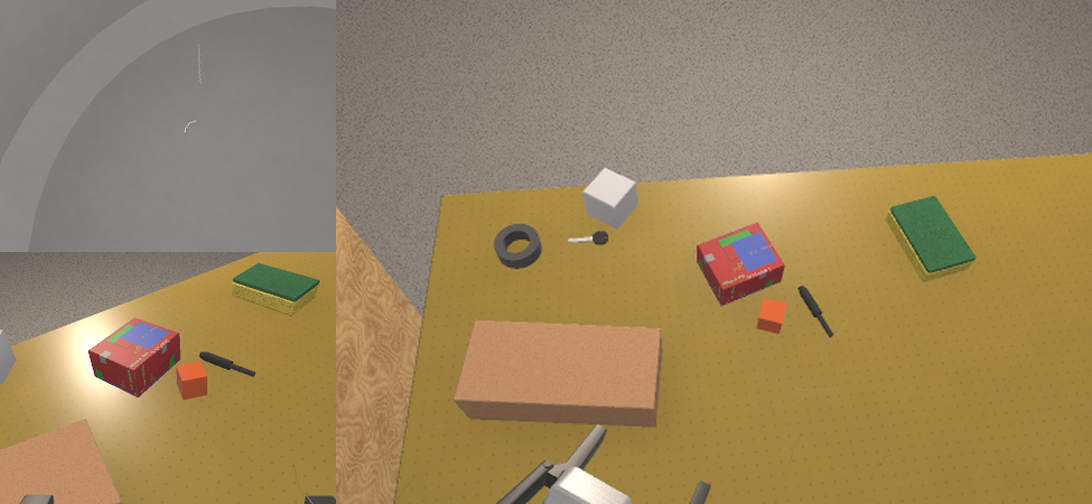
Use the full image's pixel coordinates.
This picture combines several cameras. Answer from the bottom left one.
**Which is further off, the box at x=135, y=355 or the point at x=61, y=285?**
It would be the point at x=61, y=285.

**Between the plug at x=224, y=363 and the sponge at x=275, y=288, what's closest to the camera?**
The plug.

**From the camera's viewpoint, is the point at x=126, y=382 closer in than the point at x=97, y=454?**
No.

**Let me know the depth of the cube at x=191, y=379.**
Estimated at 0.364 m.

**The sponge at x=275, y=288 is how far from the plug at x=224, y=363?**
Best guess: 0.160 m.

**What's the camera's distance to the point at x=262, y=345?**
The depth is 0.446 m.

